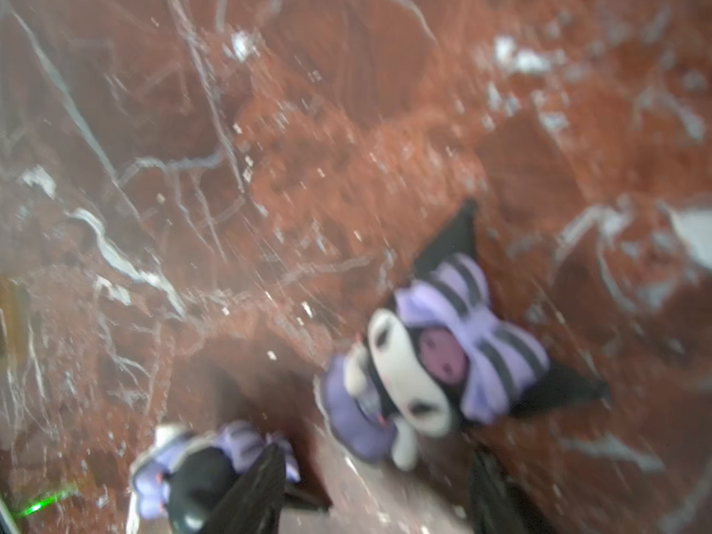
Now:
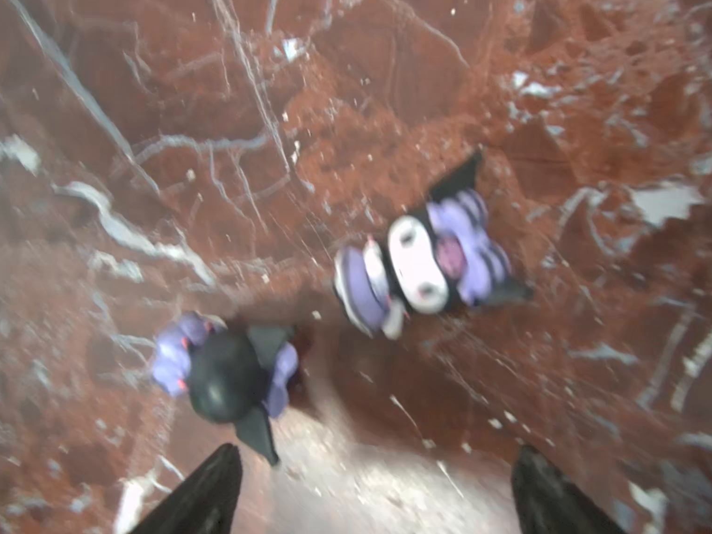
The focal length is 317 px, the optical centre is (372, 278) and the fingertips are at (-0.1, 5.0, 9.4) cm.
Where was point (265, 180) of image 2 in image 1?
[221, 203]
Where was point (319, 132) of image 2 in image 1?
[269, 145]
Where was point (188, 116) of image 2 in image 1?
[155, 136]
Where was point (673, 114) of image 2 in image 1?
out of view
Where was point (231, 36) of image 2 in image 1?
[186, 39]
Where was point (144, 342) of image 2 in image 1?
[135, 365]
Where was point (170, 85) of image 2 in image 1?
[141, 103]
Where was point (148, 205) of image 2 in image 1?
[131, 230]
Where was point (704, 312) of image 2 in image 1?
out of view
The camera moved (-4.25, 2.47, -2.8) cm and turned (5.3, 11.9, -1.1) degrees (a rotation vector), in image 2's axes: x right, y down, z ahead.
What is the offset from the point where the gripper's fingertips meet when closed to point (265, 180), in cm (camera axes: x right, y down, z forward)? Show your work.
Match in image 1: (221, 203)
Lens distortion: small
With the camera's turn undone = (221, 203) rotated by (-5.3, -11.9, 1.1) degrees = (135, 222)
Shift in x = 135 - 265 = -130 px
Pixels from centre = 135 - 372 = -237 px
Depth = (focal length * move right - pixels from centre * move ahead) / shift = (317 * (-4.25) - (-237) * (-2.8)) / (-130) = (-1347.25 - 663.6) / (-130) = -2010.85 / (-130) = 15.5 cm
Right of the camera ~ -5.2 cm
Down from the camera ~ -4.5 cm
From the fingertips = (right, down, depth) - fingertips = (-5.2, -4.5, 15.5) - (-0.1, 5.0, 9.4) = (-5.1, -9.5, 6.1) cm
Between the fingers? no
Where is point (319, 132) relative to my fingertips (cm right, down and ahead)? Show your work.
Match in image 1: (269, 145)
Lens distortion: small
With the camera's turn undone = (269, 145) rotated by (-5.3, -11.9, 1.1) degrees = (198, 165)
Shift in x = 198 - 319 = -121 px
Pixels from centre = 198 - 372 = -174 px
Depth = (focal length * move right - pixels from centre * move ahead) / shift = (317 * (-4.25) - (-174) * (-2.8)) / (-121) = (-1347.25 - 487.2) / (-121) = -1834.45 / (-121) = 15.2 cm
Right of the camera ~ -2.6 cm
Down from the camera ~ -6.6 cm
From the fingertips = (right, down, depth) - fingertips = (-2.6, -6.6, 15.2) - (-0.1, 5.0, 9.4) = (-2.5, -11.6, 5.8) cm
Between the fingers? no
